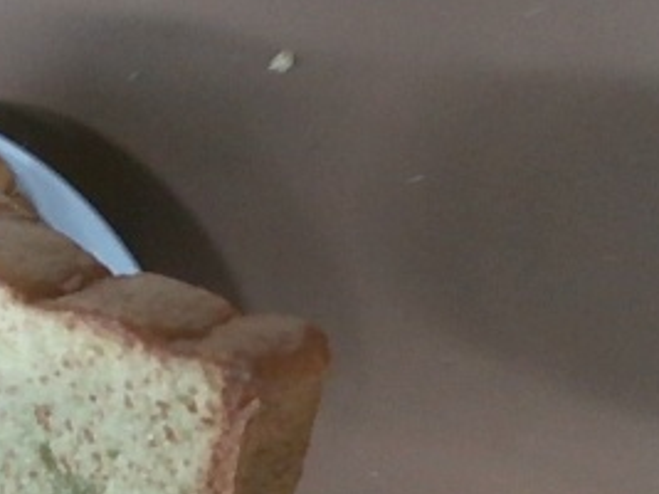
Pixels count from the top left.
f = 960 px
Tell me the distance from the viewpoint to the spot at (314, 6).
12.7 inches

How far from the camera would you say the spot at (517, 53) is?
11.9 inches

How far is the spot at (625, 211) from where the picture was taken?
12.3 inches

What's the as-the-crow-flies distance from the spot at (245, 435) to the spot at (314, 6)?
8.7 inches

how far away is the spot at (625, 211) from the spot at (484, 127)
2.0 inches

How far apart are the spot at (38, 90) and the spot at (139, 342) in real space, point to point?
11.2 inches

I'd like the distance from the camera to the spot at (139, 342).
5.2 inches

Depth reading at the spot at (484, 127)?
12.5 inches

